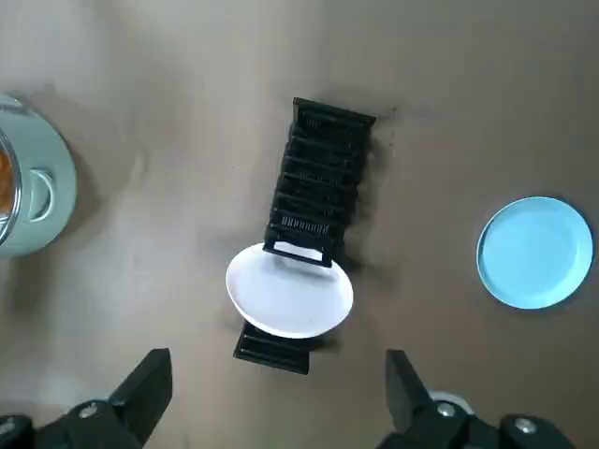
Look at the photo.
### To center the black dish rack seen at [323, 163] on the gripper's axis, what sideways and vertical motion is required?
To center the black dish rack seen at [323, 163] on the tool axis, the gripper moves 0.042 m to the right and 0.104 m up.

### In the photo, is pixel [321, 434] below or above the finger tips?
In the photo, pixel [321, 434] is below the finger tips.

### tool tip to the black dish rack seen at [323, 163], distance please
The gap from the gripper tips to the black dish rack seen at [323, 163] is around 0.434 m.

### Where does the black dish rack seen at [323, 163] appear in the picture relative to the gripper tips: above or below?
In the picture, the black dish rack seen at [323, 163] is above the gripper tips.

